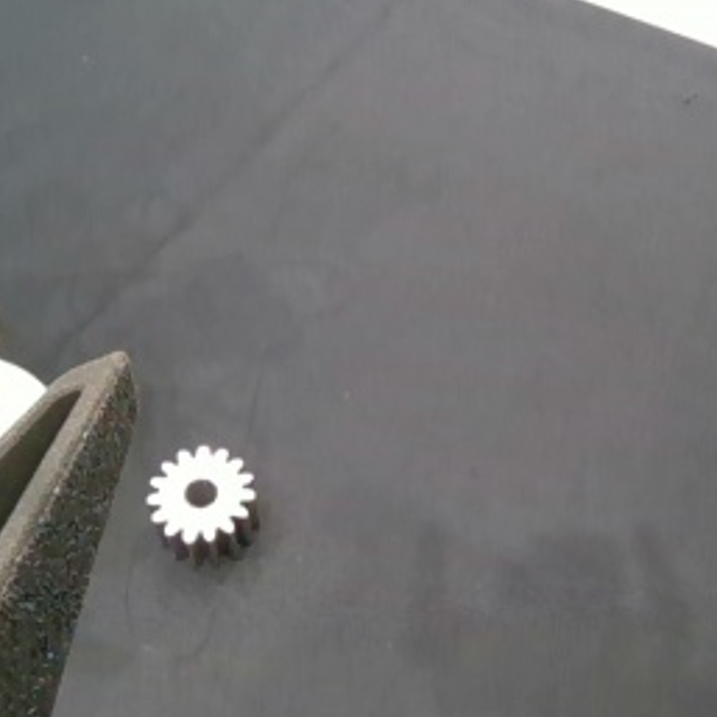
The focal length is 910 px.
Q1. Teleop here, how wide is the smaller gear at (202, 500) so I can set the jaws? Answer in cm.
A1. Around 4.8 cm, I'd say.

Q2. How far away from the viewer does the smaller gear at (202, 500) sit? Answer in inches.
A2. It's 17.6 in away.

